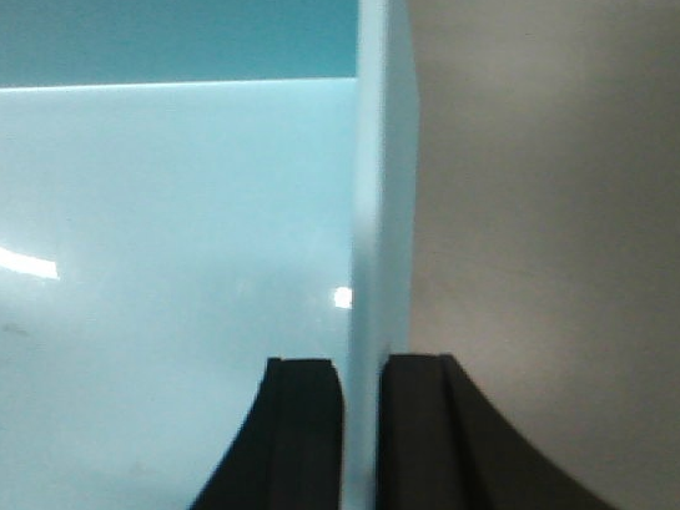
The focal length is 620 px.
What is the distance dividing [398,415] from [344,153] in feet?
0.49

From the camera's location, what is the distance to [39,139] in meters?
0.23

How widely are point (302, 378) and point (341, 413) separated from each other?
1.1cm

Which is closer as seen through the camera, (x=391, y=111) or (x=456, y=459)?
(x=456, y=459)

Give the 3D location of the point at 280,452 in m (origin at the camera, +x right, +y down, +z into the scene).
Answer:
(-0.008, 0.027, 0.088)

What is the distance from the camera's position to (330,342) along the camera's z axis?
0.23 meters

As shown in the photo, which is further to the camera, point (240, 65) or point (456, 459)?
point (240, 65)

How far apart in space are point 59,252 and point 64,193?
0.071 ft

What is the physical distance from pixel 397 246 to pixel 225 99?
106 millimetres

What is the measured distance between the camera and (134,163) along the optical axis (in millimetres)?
231

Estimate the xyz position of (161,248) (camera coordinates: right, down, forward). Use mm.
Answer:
(-65, -2, 229)

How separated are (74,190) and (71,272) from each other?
0.03 metres

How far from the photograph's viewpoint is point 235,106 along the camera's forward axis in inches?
9.20

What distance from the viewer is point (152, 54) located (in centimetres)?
21.9

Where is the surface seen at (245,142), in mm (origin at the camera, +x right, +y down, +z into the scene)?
(-36, -42, 232)

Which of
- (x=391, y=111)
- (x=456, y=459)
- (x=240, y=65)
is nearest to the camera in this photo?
(x=456, y=459)

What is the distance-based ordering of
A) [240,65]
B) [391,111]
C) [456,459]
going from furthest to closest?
[240,65], [391,111], [456,459]

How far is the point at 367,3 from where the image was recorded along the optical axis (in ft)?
0.38

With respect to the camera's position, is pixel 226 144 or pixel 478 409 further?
pixel 226 144

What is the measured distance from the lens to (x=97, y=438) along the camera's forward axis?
0.726ft

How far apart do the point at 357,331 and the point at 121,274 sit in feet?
0.47

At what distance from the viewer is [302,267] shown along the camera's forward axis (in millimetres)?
227

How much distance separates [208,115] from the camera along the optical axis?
23.3 centimetres
